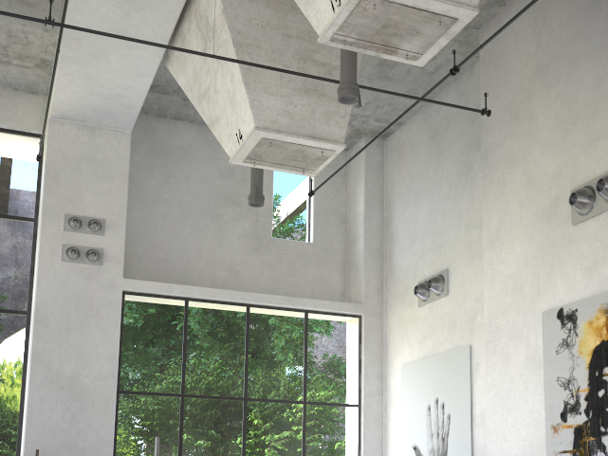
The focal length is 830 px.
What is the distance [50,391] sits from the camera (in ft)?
44.3

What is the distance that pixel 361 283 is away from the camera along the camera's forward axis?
1621cm

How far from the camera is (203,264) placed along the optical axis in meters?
15.9

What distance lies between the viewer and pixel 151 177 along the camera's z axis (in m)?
16.1

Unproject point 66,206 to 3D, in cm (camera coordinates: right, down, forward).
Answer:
(-404, -35, 1452)

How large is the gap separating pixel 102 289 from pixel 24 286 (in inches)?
781

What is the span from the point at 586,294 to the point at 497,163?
9.70 ft

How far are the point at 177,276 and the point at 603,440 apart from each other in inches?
348

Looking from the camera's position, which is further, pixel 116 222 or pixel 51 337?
pixel 116 222

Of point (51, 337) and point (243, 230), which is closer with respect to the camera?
point (51, 337)

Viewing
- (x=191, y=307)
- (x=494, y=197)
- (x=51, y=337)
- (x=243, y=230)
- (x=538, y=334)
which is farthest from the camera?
(x=191, y=307)

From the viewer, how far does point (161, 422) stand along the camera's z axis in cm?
2775

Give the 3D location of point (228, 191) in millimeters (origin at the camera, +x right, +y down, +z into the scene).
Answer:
(-1474, -676, 16546)

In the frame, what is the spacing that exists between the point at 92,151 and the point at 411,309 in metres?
6.29

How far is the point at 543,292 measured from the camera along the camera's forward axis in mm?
10719

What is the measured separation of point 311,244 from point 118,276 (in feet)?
13.6

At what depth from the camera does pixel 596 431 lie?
9.30m

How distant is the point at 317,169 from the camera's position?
1140cm

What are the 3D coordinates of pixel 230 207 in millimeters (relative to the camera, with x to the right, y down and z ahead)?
(-1417, -383, 16466)

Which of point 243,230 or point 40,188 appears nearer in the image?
point 40,188

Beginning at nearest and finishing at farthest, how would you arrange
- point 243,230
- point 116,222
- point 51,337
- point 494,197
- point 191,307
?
1. point 494,197
2. point 51,337
3. point 116,222
4. point 243,230
5. point 191,307

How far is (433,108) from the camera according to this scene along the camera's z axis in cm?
1538

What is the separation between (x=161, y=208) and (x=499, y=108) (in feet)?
22.0
